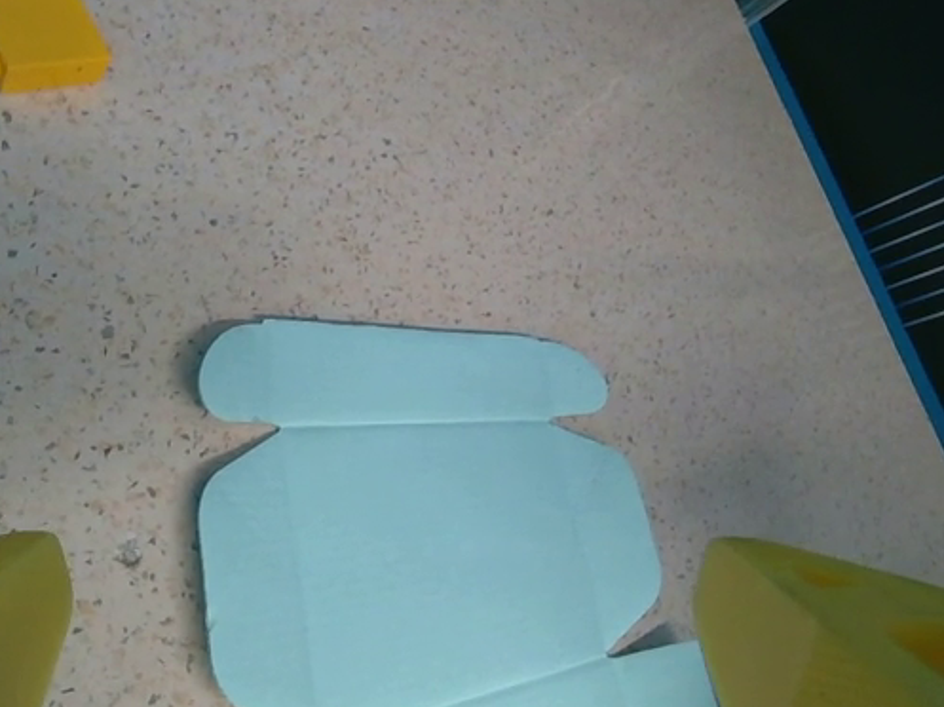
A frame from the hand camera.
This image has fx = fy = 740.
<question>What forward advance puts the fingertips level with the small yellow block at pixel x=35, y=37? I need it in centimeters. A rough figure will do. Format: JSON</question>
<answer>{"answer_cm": 20}</answer>
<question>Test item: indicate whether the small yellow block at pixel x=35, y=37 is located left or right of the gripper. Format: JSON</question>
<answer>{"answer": "left"}</answer>
